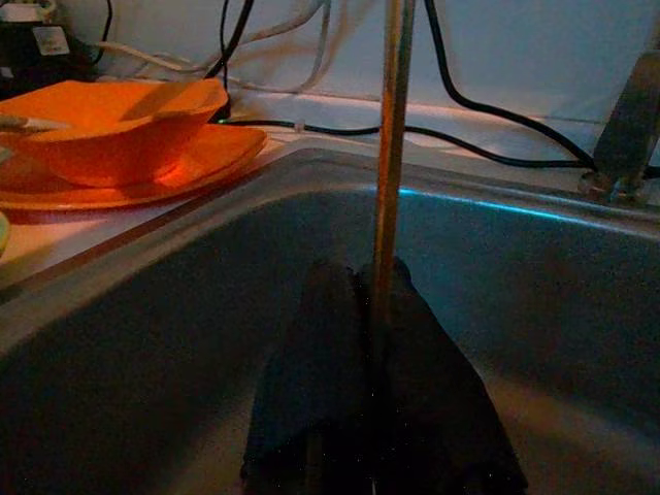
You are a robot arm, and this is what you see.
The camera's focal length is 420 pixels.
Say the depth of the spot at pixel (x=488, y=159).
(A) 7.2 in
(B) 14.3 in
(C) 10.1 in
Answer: B
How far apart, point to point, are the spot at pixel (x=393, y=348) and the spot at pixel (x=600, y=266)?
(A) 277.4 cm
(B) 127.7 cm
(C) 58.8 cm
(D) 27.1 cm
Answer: D
